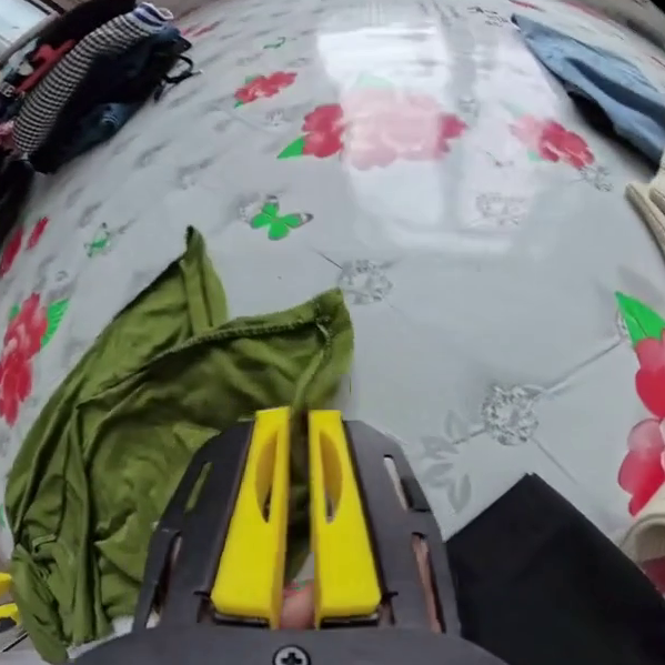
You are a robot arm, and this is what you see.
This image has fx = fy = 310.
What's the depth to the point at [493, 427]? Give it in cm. about 20.6cm
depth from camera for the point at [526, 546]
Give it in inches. about 6.2in
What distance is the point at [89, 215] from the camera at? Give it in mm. about 453mm
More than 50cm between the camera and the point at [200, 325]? no
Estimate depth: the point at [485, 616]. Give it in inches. about 5.6in
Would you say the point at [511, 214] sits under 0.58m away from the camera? yes
